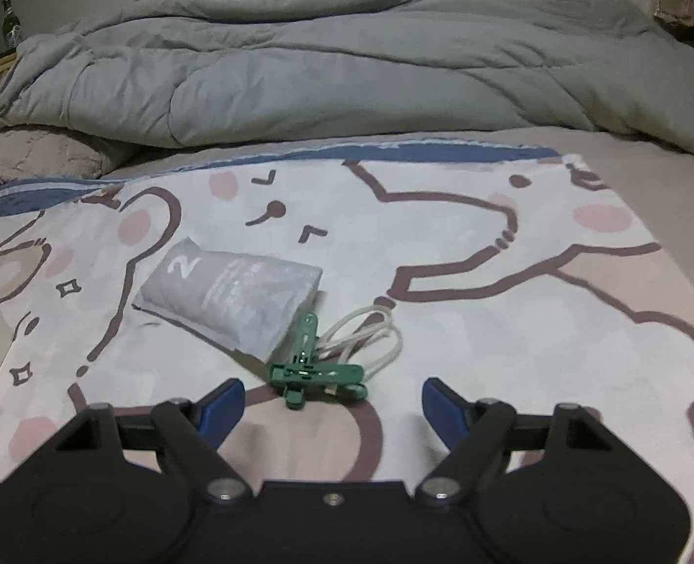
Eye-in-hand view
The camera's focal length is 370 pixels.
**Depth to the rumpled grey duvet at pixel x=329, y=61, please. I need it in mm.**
486 mm

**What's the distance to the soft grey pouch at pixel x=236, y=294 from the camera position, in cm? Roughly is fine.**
22 cm

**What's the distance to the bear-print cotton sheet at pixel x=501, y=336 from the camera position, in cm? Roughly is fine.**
22 cm

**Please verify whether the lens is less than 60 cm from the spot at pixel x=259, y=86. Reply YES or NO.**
YES

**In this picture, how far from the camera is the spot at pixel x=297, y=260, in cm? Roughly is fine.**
28 cm

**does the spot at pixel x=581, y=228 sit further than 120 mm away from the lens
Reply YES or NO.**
YES

